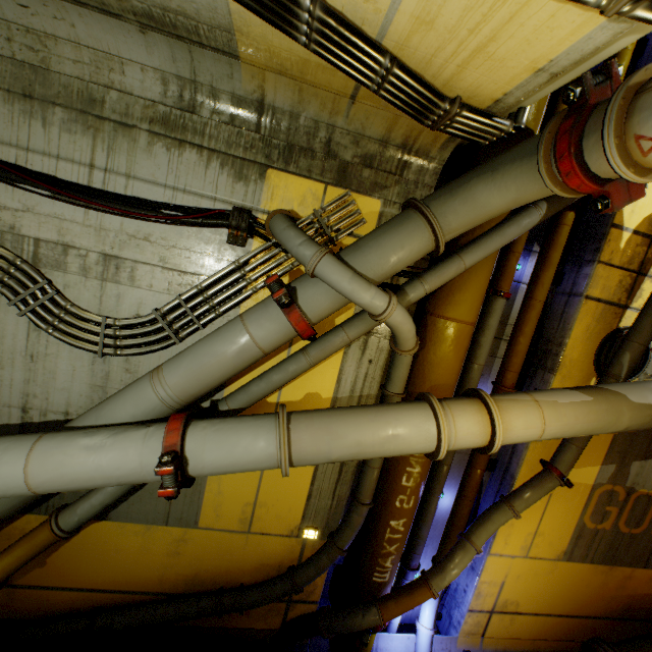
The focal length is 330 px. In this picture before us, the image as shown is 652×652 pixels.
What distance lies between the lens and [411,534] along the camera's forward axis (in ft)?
16.0

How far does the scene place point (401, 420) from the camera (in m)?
3.01

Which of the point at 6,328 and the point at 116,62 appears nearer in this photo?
the point at 116,62

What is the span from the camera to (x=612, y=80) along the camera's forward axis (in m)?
2.09

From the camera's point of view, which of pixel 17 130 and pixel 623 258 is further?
pixel 623 258

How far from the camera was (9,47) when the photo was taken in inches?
117

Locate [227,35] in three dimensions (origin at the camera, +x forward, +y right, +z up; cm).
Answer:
(258, -78, 230)

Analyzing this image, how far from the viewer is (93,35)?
2.90 meters

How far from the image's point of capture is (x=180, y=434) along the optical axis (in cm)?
272

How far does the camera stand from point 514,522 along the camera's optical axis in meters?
4.92

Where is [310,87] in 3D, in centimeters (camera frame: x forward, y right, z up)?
(303, -15, 222)

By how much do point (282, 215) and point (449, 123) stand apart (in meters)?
1.72

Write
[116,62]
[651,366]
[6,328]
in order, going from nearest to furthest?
[116,62] → [6,328] → [651,366]

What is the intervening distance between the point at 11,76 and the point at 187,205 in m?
1.84

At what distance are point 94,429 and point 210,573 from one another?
2.89 metres

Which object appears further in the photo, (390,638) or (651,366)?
(390,638)

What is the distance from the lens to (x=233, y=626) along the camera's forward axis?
4.60m

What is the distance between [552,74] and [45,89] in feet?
14.1

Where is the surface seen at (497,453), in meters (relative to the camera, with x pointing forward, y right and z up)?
(5.17, 2.72, -2.03)

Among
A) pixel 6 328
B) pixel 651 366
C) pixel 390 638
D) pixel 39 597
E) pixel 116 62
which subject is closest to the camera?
pixel 116 62

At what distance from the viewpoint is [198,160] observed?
3.37m

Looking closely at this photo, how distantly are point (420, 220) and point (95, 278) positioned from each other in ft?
11.2

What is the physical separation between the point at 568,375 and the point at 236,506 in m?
4.83
